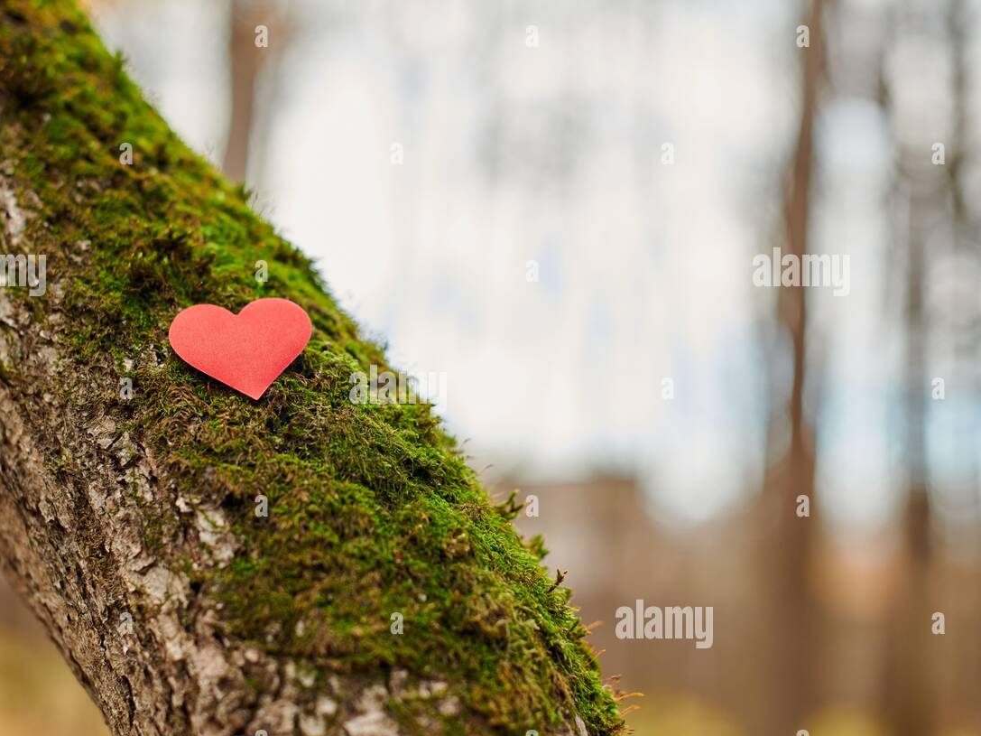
Need to know how long the red paper heart is before moving on. (Unit: inches)
1.7 inches
